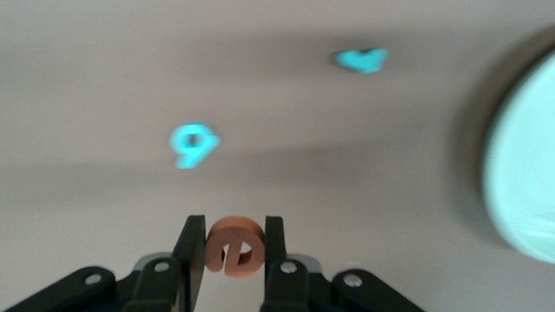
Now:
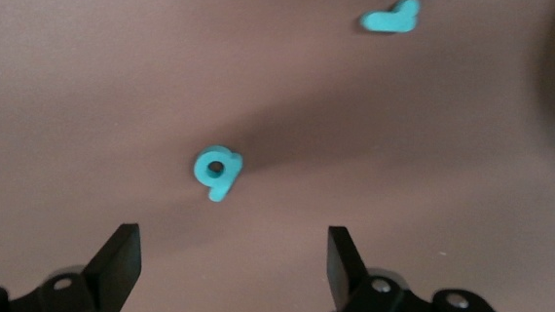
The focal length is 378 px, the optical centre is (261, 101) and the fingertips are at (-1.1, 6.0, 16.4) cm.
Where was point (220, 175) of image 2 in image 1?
[194, 147]
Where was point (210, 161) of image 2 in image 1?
[190, 133]
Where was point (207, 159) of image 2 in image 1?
[188, 131]
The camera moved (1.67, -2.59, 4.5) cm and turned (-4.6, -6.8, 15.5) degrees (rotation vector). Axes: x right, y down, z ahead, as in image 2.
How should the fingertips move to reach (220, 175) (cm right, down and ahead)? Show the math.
In image 1: (194, 147)
Lens distortion: small
Without the rotation = (194, 147) rotated by (4.6, 6.8, -15.5) degrees = (250, 126)
Shift in y = 126 - 175 = -49 px
Pixels from centre = 126 - 101 = 25 px
Depth = (focal length * move down - pixels from centre * move ahead) / shift = (378 * (-2.59) - 25 * 4.5) / (-49) = (-979.02 - 112.5) / (-49) = -1091.52 / (-49) = 22.3 cm
Right of the camera = (x - centre x) * depth / focal length = (220 - 261) * 22.3 / 378 = -2.4 cm
Down from the camera = (y - centre y) * depth / focal length = (175 - 101) * 22.3 / 378 = 4.4 cm
Offset = (right, down, depth) - fingertips = (-2.4, 4.4, 22.3) - (-1.1, 6.0, 16.4) = (-1.3, -1.6, 5.9) cm
Between the fingers? no
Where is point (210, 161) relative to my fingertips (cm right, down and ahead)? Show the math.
In image 1: (190, 133)
Lens distortion: small
Without the rotation = (190, 133) rotated by (4.6, 6.8, -15.5) degrees = (242, 114)
Shift in y = 114 - 161 = -47 px
Pixels from centre = 114 - 101 = 13 px
Depth = (focal length * move down - pixels from centre * move ahead) / shift = (378 * (-2.59) - 13 * 4.5) / (-47) = (-979.02 - 58.5) / (-47) = -1037.52 / (-47) = 22.1 cm
Right of the camera = (x - centre x) * depth / focal length = (210 - 261) * 22.1 / 378 = -3.0 cm
Down from the camera = (y - centre y) * depth / focal length = (161 - 101) * 22.1 / 378 = 3.5 cm
Offset = (right, down, depth) - fingertips = (-3.0, 3.5, 22.1) - (-1.1, 6.0, 16.4) = (-1.9, -2.5, 5.7) cm
Between the fingers? no
